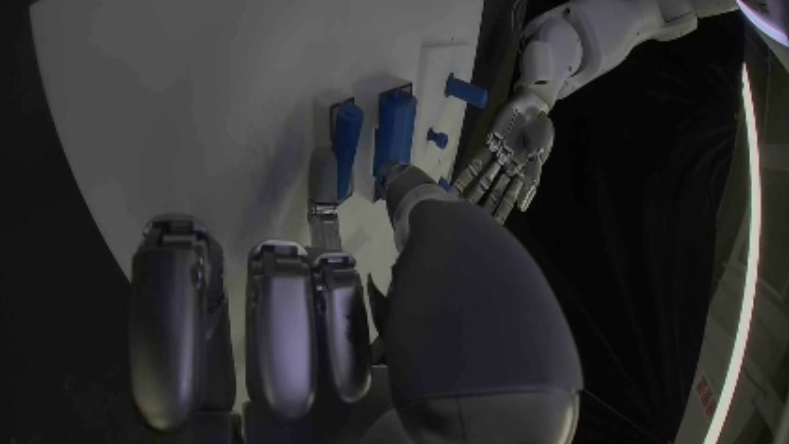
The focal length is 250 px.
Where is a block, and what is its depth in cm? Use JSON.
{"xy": [396, 128], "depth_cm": 16.3}
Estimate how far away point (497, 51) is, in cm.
40.3
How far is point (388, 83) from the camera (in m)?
0.184
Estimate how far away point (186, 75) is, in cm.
7.8
